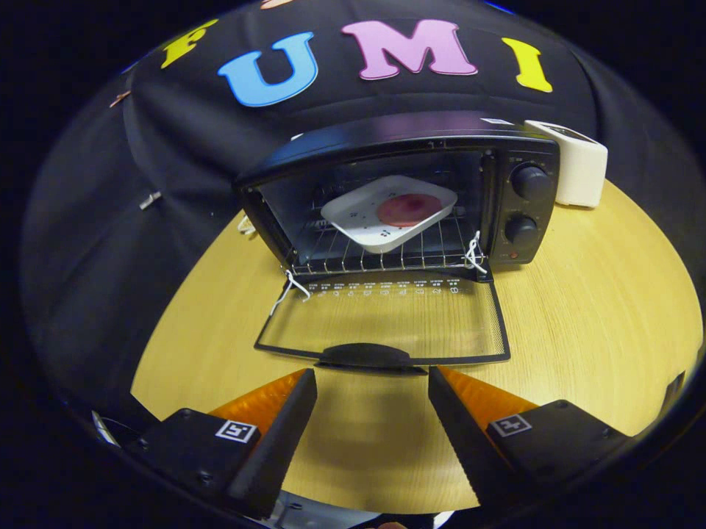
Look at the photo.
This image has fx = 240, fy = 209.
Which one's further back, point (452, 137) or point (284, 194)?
Point (284, 194)
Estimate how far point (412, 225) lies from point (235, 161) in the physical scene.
76.1 cm
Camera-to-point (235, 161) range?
70.7 cm
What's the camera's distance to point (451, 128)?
17.3 cm
